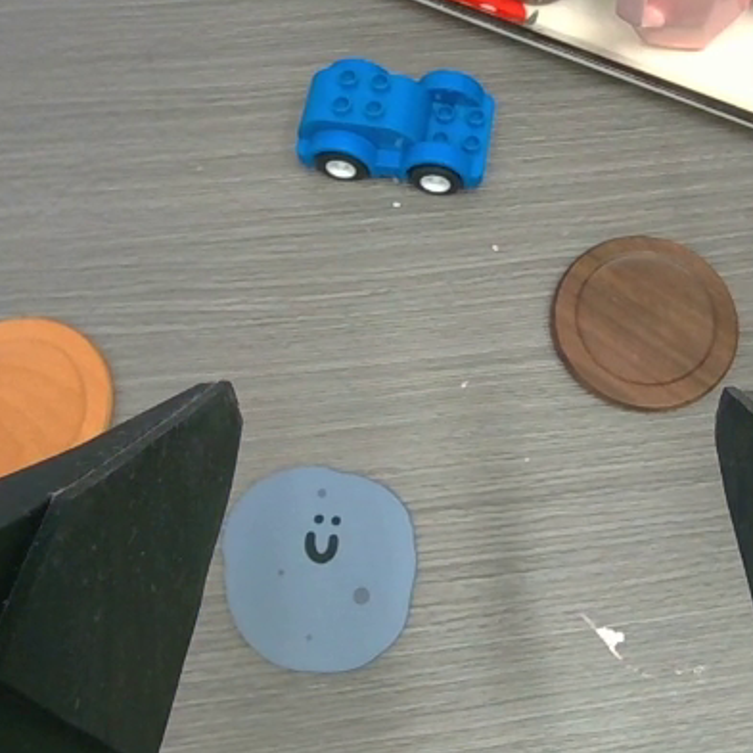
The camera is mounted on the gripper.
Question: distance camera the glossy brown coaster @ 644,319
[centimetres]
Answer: 39.8 centimetres

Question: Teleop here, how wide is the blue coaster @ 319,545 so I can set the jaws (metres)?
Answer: 0.081 metres

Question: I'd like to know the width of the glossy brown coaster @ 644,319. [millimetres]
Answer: 89 millimetres

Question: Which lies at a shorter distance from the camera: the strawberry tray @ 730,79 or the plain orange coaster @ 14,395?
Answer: the plain orange coaster

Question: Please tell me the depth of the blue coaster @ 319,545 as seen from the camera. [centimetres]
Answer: 35.7 centimetres

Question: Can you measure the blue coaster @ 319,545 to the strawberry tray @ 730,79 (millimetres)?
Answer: 324 millimetres

